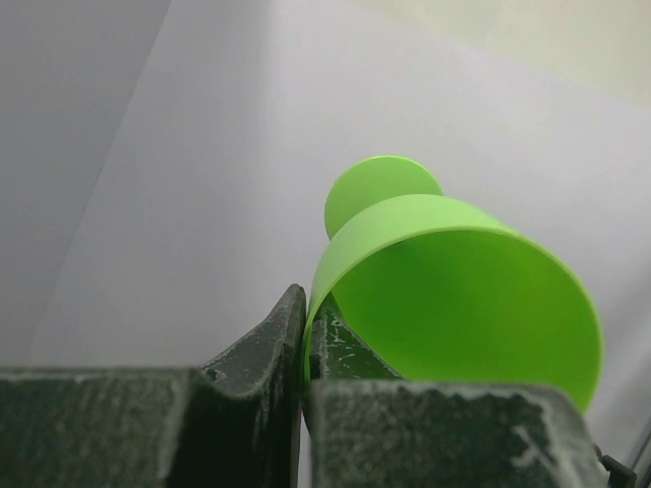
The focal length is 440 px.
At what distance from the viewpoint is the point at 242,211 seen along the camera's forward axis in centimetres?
75.8

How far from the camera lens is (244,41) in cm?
76.5

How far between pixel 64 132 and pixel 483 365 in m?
0.753

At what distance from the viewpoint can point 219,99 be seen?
2.526ft

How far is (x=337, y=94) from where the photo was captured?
28.90 inches

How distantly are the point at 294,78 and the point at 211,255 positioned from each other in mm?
336

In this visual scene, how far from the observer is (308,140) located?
740mm

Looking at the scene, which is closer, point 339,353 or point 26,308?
point 339,353

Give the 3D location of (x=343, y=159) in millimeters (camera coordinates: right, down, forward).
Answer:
(30, -141, 729)

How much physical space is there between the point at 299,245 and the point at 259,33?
1.232ft

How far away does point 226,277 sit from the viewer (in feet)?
2.494

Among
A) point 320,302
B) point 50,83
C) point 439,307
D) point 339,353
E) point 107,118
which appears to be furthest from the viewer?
point 107,118

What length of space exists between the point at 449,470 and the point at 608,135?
2.553 ft

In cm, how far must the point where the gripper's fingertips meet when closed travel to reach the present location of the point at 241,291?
62.4

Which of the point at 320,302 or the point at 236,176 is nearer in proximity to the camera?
the point at 320,302

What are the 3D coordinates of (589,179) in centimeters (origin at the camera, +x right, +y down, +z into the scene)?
(40.3, -9.9, 66.1)

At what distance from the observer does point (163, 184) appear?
0.784 metres

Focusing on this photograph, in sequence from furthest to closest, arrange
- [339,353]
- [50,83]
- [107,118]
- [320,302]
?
1. [107,118]
2. [50,83]
3. [320,302]
4. [339,353]

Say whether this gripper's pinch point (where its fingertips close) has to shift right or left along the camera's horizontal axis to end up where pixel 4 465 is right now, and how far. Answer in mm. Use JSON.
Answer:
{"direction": "left", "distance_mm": 18}

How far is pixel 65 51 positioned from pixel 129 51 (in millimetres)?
127

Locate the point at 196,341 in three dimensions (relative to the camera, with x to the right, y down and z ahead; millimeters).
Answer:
(-224, 170, 767)

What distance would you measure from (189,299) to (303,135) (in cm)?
34.6

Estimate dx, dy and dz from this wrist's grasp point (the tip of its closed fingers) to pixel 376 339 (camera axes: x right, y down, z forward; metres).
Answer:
(0.026, 0.021, 0.031)

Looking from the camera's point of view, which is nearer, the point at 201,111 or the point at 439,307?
the point at 439,307

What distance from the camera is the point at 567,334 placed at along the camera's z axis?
13.1 centimetres

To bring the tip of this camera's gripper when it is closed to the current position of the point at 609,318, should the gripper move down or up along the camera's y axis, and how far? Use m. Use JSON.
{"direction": "down", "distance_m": 0.094}

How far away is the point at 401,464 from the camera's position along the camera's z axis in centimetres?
3.0
